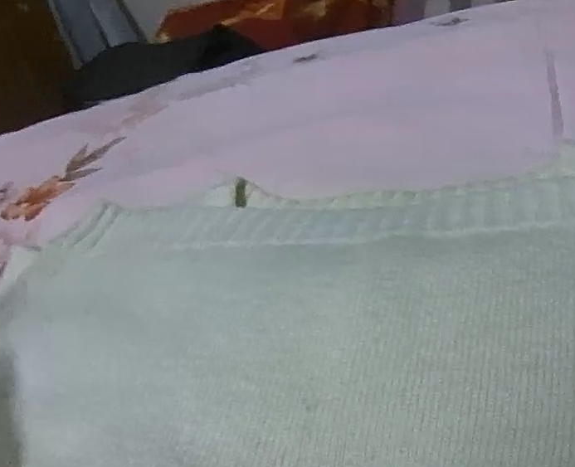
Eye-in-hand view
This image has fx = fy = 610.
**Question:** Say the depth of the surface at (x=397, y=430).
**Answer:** Somewhere near 15.6 cm.

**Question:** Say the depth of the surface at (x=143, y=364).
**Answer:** Somewhere near 21.7 cm.

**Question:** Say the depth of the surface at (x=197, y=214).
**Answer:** Somewhere near 28.2 cm.

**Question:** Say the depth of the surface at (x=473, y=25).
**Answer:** Somewhere near 35.3 cm.

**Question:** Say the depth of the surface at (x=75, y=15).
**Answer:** Somewhere near 156.7 cm.

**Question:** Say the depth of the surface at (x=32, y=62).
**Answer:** Somewhere near 182.2 cm.

